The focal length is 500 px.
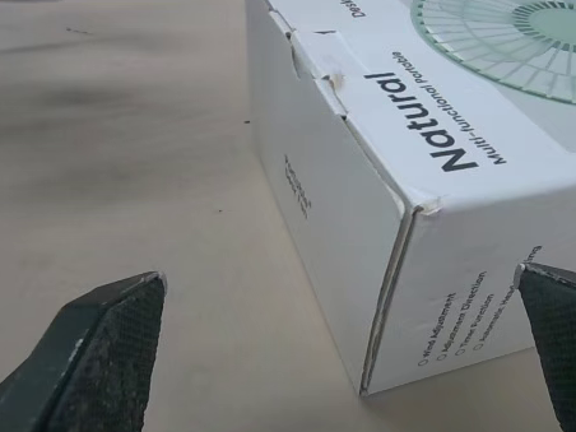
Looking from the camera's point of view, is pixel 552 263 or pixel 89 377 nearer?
pixel 89 377

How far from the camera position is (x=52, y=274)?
200mm

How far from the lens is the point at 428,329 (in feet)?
0.461

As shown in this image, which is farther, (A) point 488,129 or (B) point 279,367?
(B) point 279,367

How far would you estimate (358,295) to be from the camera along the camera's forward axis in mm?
143

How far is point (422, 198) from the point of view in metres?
0.109

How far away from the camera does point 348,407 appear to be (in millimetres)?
159

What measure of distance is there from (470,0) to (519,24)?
2.4 cm

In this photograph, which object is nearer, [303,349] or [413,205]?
[413,205]

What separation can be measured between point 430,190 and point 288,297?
0.095 metres

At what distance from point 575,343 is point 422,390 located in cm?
9.2

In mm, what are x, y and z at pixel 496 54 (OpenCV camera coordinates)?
(68, -53, 162)

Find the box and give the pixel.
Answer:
[403,205]

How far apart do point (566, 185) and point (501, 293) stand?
0.126 ft

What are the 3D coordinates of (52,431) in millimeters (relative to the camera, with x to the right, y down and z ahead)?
(-27, 25, 57)

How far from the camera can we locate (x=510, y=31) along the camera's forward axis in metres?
0.174

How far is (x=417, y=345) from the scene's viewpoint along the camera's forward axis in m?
0.145

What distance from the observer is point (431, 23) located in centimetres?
17.7
